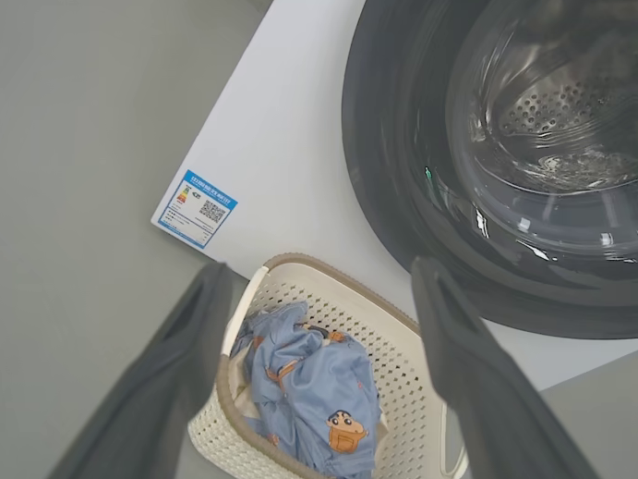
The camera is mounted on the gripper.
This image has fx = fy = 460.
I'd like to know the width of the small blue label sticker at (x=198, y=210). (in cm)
6.4

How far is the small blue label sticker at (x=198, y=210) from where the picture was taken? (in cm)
53.4

